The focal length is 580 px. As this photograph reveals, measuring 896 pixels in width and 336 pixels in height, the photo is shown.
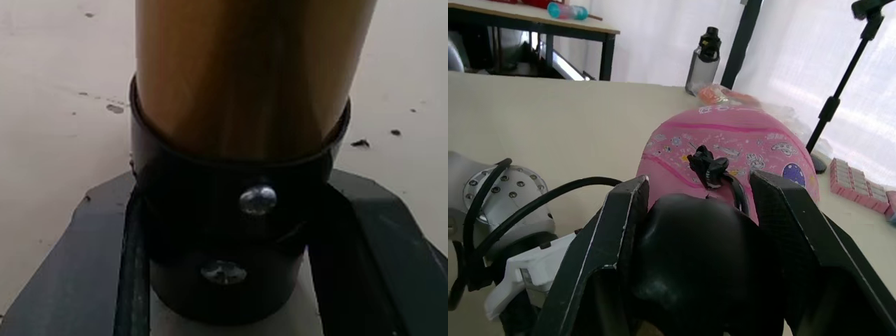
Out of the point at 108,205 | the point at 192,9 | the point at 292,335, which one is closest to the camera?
the point at 192,9

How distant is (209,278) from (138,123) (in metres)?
0.027

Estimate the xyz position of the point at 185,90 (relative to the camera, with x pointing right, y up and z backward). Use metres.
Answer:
(-0.005, 0.009, -0.066)

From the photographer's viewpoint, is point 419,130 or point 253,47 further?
point 419,130

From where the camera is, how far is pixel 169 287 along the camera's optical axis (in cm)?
9.5

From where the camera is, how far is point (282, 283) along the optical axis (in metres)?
0.095

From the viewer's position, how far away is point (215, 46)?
0.062 meters

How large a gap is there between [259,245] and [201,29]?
3.4cm

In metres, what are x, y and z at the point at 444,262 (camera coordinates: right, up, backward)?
(0.026, -0.011, -0.072)

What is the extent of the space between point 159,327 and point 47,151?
0.155ft

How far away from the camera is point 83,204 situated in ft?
0.264

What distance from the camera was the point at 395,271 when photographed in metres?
0.070

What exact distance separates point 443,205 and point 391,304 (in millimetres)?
61

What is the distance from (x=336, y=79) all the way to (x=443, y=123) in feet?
0.263

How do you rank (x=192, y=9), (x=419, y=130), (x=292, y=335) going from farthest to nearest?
1. (x=419, y=130)
2. (x=292, y=335)
3. (x=192, y=9)

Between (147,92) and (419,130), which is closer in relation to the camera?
(147,92)

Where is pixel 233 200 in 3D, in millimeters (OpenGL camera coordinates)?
(1, -4, -75)

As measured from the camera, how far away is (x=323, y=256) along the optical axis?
0.289 ft

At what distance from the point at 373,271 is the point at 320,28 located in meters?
0.029

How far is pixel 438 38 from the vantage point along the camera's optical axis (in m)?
0.161

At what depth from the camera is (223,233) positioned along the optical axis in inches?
3.16

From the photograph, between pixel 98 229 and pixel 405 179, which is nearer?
pixel 98 229

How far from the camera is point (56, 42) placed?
148 mm
